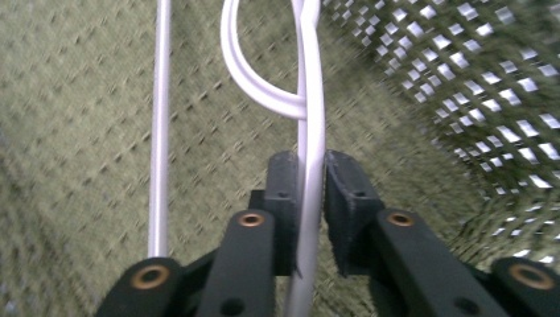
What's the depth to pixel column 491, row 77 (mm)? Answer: Approximately 144 mm.
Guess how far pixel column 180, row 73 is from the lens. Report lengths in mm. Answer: 214 mm or so.
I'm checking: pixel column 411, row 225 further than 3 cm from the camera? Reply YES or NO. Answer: YES
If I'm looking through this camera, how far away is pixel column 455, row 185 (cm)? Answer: Its depth is about 19.6 cm.
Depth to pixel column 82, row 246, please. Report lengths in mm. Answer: I'd say 187 mm.
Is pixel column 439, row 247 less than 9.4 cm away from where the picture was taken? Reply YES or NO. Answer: YES
